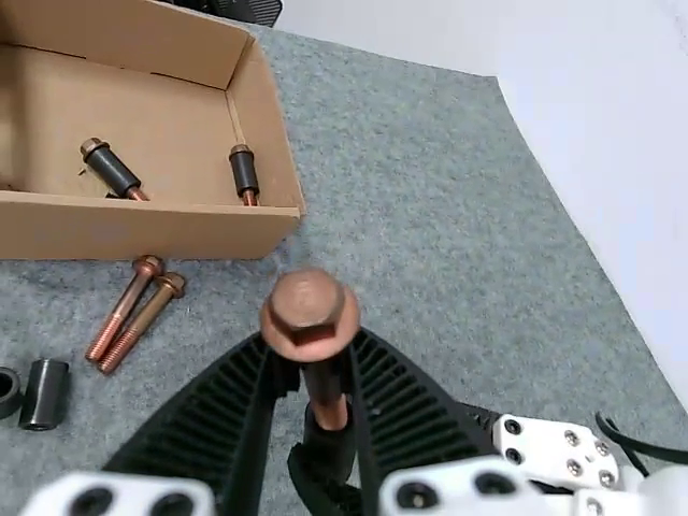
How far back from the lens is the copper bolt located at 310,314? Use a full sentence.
The copper bolt located at 310,314 is at a depth of 10.9 cm.
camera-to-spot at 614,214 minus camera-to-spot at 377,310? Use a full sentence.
Depth-wise, the spot at 614,214 exceeds the spot at 377,310 by 16.8 cm.
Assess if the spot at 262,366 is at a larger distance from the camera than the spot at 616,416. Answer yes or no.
no
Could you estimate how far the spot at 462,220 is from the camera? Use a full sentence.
The depth of the spot at 462,220 is 55.1 cm.
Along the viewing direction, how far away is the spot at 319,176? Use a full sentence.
The camera is separated from the spot at 319,176 by 49.2 cm.
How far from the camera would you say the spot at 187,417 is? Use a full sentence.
From the lens, the spot at 187,417 is about 9.4 cm away.
